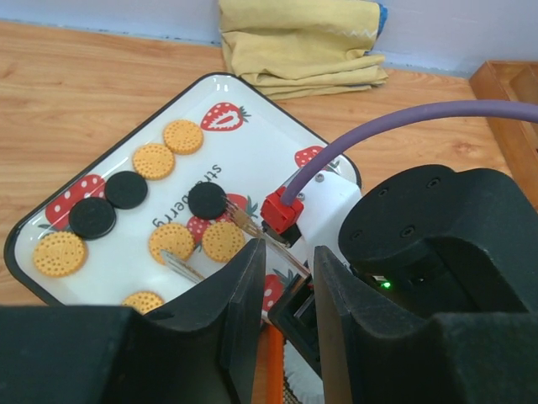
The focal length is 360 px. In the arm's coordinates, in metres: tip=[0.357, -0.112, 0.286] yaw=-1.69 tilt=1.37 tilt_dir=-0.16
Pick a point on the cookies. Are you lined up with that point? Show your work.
Cookies: at (153, 161)
Going straight down, the gripper lands at: (234, 338)
Error right in the picture: about -0.116 m
Error up in the picture: about 0.194 m
Picture right, in the arm's axes = (cos(yaw), sin(yaw)) = (cos(-1.69), sin(-1.69)) = (-0.119, -0.993)
Picture up, in the arm's axes = (-sin(yaw), cos(yaw)) = (0.993, -0.119)
Move = error right * picture right + error up * picture up = -0.116 * (-0.119, -0.993) + 0.194 * (0.993, -0.119) = (0.206, 0.092) m
New position = tip + move = (0.357, -0.112) + (0.206, 0.092) = (0.563, -0.020) m
Distance to move = sqrt(0.206^2 + 0.092^2) = 0.226 m
Lined up (within 0.02 m)? 0.226 >= 0.02, so no
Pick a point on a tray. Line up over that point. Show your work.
Tray: at (263, 135)
Going straight down, the gripper lands at: (234, 338)
Error right in the picture: about 0.015 m
Error up in the picture: about 0.261 m
Picture right, in the arm's axes = (cos(yaw), sin(yaw)) = (cos(-1.69), sin(-1.69)) = (-0.119, -0.993)
Picture up, in the arm's axes = (-sin(yaw), cos(yaw)) = (0.993, -0.119)
Move = error right * picture right + error up * picture up = 0.015 * (-0.119, -0.993) + 0.261 * (0.993, -0.119) = (0.257, -0.046) m
New position = tip + move = (0.357, -0.112) + (0.257, -0.046) = (0.614, -0.158) m
Distance to move = sqrt(0.257^2 + (-0.046)^2) = 0.261 m
Lined up before moving (within 0.02 m)? 0.261 >= 0.02, so no
